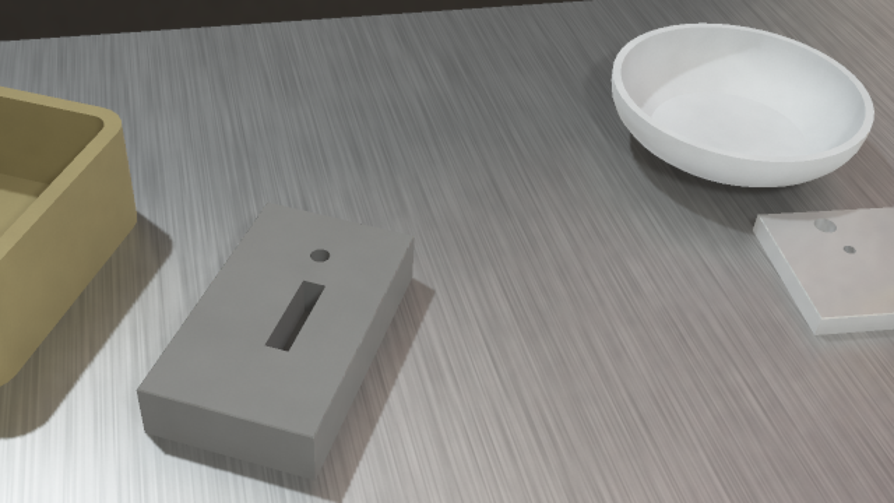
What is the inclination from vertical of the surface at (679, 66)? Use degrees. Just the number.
44
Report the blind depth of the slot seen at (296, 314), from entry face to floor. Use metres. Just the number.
0.017
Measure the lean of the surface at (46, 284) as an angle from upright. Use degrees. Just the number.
0
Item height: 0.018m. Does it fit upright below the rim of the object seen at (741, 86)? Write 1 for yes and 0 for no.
1
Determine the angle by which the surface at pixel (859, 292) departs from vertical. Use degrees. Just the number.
90
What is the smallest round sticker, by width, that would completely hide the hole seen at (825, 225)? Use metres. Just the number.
0.010
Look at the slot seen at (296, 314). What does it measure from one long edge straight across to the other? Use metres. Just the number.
0.010
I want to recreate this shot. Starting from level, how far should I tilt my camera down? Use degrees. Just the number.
40
